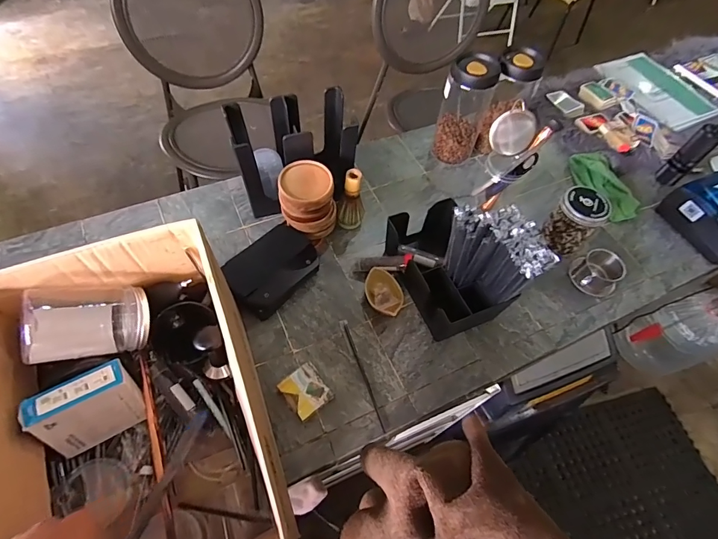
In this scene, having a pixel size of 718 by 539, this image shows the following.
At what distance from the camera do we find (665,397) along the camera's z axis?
1718 millimetres

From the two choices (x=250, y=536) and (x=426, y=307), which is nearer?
(x=250, y=536)

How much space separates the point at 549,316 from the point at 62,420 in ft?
2.63

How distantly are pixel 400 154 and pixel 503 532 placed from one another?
2.791 ft

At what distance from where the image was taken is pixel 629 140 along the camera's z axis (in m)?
1.01

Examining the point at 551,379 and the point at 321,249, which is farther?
the point at 551,379

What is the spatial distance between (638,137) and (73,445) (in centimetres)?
136.1

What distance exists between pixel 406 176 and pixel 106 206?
77.73 inches

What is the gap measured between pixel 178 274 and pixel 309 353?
25.6 cm

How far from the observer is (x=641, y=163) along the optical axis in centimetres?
100.3

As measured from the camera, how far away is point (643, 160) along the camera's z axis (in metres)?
1.01

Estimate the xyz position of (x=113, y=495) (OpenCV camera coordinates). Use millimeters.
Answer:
(-341, 314, 541)

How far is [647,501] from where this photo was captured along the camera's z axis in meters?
1.54

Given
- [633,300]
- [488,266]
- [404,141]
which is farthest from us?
[404,141]

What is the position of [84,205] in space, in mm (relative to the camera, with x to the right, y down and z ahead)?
(-1555, -359, 2201)

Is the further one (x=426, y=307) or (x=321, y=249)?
(x=321, y=249)

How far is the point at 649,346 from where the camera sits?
172.9 centimetres

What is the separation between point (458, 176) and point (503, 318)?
0.38 meters

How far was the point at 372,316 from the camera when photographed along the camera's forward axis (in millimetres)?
742

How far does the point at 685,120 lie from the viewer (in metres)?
1.16

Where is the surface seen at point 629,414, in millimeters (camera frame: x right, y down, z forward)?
(1143, 613, 1647)

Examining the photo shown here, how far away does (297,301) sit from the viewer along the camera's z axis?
2.446 ft

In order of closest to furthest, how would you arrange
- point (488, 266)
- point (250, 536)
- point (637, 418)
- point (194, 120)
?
point (250, 536), point (488, 266), point (194, 120), point (637, 418)
